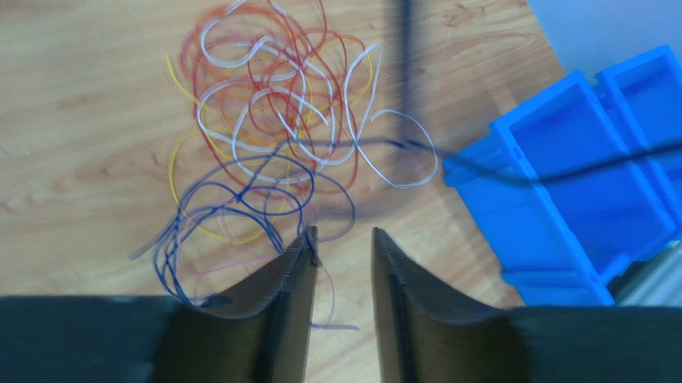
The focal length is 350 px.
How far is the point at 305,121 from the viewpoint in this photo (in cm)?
37.3

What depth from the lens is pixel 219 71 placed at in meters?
0.352

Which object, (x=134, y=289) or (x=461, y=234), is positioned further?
(x=461, y=234)

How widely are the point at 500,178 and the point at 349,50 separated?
0.228 meters

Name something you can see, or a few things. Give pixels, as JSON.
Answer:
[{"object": "thin purple strand", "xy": [333, 298]}, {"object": "cables", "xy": [273, 119]}]

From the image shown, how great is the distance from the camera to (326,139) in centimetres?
37.7

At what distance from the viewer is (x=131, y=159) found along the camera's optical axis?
0.307 meters

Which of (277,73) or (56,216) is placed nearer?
(56,216)

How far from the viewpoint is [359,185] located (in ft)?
1.245

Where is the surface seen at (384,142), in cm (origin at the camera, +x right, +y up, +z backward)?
(4.5, 6.1, -40.2)

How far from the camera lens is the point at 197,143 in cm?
33.0

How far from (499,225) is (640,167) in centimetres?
18.5

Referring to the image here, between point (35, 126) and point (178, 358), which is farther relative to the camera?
point (35, 126)

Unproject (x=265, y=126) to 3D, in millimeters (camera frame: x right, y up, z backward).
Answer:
(-83, 70, -356)

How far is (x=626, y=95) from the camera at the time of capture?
0.496 meters

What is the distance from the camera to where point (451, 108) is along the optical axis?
44.8cm

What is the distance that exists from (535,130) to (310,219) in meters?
0.306

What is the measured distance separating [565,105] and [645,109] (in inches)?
7.80
